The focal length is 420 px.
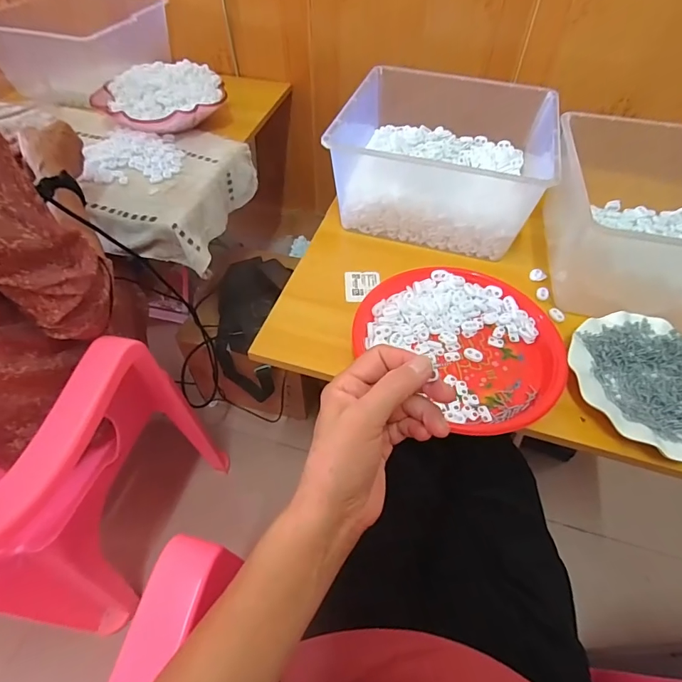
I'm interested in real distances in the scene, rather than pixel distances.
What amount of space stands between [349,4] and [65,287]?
2.646ft

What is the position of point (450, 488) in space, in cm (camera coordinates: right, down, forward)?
(12.0, 16.2, 45.7)

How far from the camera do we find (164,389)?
628 mm

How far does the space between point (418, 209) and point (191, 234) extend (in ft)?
1.184

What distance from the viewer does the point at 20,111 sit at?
0.775m

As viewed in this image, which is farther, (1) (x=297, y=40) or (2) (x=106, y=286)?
(1) (x=297, y=40)

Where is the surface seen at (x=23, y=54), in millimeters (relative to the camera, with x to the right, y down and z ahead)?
(-600, -541, 785)

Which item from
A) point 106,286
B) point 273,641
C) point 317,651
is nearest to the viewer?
point 273,641

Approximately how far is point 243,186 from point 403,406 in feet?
2.151

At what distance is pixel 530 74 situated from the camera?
0.815m

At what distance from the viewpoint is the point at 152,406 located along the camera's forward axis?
26.35 inches

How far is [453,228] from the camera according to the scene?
1.939 ft

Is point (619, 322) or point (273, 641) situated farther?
point (619, 322)

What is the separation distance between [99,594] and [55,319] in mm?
434

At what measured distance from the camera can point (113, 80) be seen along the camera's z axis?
808 millimetres

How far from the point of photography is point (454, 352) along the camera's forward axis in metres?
0.500

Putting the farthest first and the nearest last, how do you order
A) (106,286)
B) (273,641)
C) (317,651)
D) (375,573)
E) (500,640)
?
(106,286) → (375,573) → (500,640) → (317,651) → (273,641)

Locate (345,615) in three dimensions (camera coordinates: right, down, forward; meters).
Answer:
(0.005, 0.283, 0.430)

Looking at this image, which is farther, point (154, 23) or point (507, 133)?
point (154, 23)

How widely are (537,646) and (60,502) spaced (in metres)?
0.609

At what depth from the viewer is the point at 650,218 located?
0.635 m

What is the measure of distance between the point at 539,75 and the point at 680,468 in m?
0.764

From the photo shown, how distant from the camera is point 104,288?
48.8 centimetres
